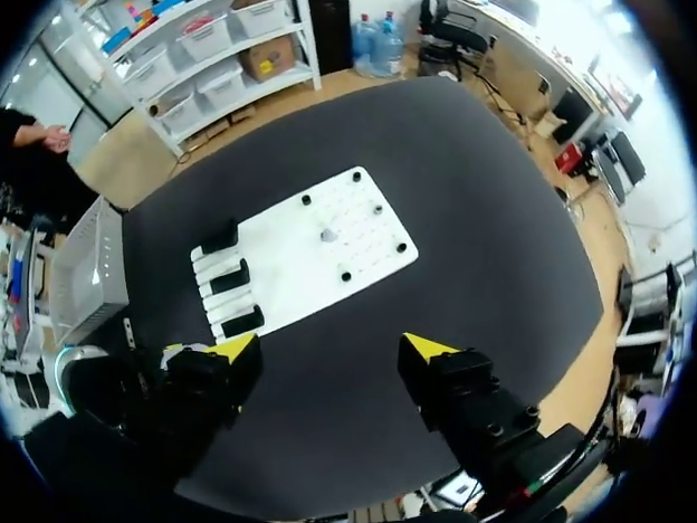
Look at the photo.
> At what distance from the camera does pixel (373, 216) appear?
approximately 0.315 m
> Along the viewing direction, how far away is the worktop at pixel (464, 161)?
approximately 0.346 m
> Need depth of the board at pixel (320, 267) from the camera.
approximately 0.299 m
